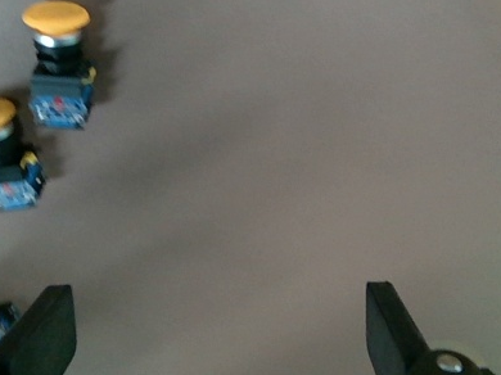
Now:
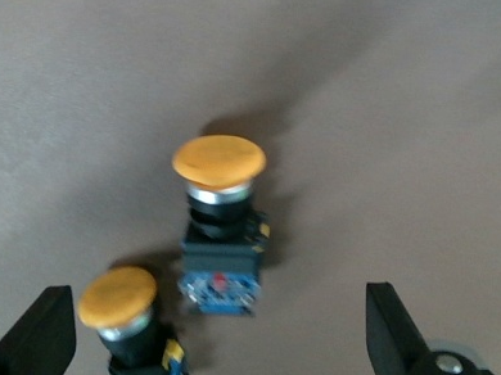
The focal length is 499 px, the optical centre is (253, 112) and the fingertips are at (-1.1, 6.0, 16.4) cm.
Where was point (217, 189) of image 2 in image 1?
[53, 35]
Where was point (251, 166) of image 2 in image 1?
[77, 20]
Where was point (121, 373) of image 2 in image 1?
out of view
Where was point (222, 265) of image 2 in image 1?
[59, 91]
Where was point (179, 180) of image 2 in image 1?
[28, 30]
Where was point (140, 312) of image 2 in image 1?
[2, 125]
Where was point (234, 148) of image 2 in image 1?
[68, 8]
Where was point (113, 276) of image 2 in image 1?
out of view
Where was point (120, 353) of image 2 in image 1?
out of view
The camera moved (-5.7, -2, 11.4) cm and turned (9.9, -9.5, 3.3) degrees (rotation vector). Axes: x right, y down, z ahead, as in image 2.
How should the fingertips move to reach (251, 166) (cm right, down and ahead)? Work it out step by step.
Match in image 1: (77, 20)
Lens distortion: small
Without the rotation = (77, 20) rotated by (-9.9, 9.5, -3.3) degrees = (165, 117)
Parallax in x = 165 - 251 = -86 px
Pixels from centre = 165 - 253 = -88 px
Depth = (focal length * move right - pixels from centre * move ahead) / parallax = (499 * (-5.7) - (-88) * 11.4) / (-86) = (-2844.3 - (-1003.2)) / (-86) = -1841.1 / (-86) = 21.4 cm
Right of the camera = (x - centre x) * depth / focal length = (251 - 253) * 21.4 / 499 = -0.1 cm
Down from the camera = (y - centre y) * depth / focal length = (166 - 112) * 21.4 / 499 = 2.3 cm
Offset = (right, down, depth) - fingertips = (-0.1, 2.3, 21.4) - (-1.1, 6.0, 16.4) = (1.0, -3.7, 5.0) cm
Would closing now pinch that exact spot? no
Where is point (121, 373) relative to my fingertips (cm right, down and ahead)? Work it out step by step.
Match in image 1: out of view, so can't triangulate
Depth: about 25.0 cm
Right of the camera: about -6.7 cm
Down from the camera: about 13.2 cm
Offset = (right, down, depth) - fingertips = (-6.7, 13.2, 25.0) - (-1.1, 6.0, 16.4) = (-5.6, 7.2, 8.6) cm
Would closing now pinch that exact spot? no
